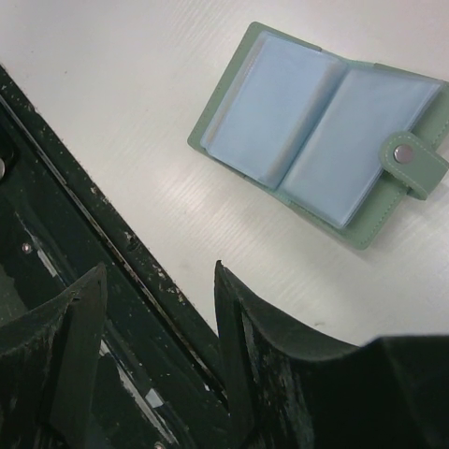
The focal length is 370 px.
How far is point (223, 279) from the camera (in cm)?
12.7
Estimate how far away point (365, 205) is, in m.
0.218
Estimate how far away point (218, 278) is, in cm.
13.5
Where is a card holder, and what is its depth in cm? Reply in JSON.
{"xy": [337, 135], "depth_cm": 23.2}
